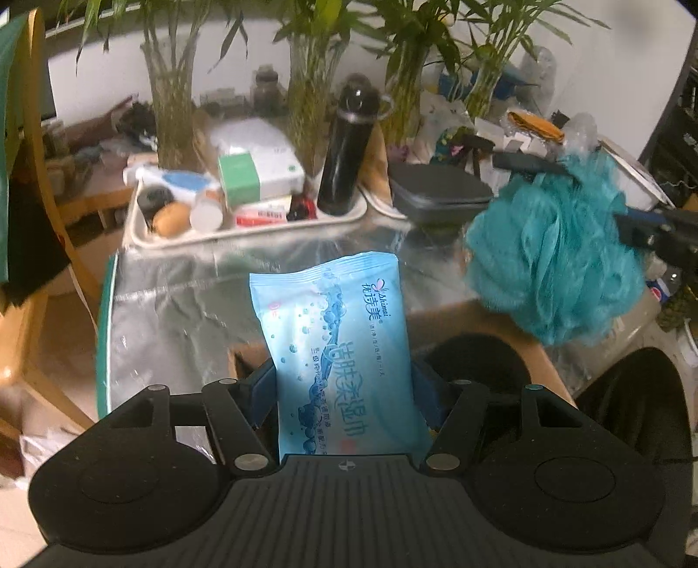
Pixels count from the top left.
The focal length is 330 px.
Does the spot at pixel (189, 157) or the spot at pixel (386, 399) sit farther from the camera? Format: JSON

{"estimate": "spot at pixel (189, 157)"}

The spot at pixel (189, 157) to the spot at pixel (386, 399), how far (inches)? Round it. Format: JSON

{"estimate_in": 22}

At what distance from the camera does the spot at pixel (279, 265) appear (inches)? Round it. Format: JSON

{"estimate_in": 19}

Who's closer to the camera, the spot at pixel (292, 200) or the spot at pixel (290, 417)? Format: JSON

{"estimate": "spot at pixel (290, 417)"}

Could you estimate how much farther the spot at pixel (268, 239) is from the camera than the spot at pixel (254, 411) (inches)? Round it. Format: JSON

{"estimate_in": 16}

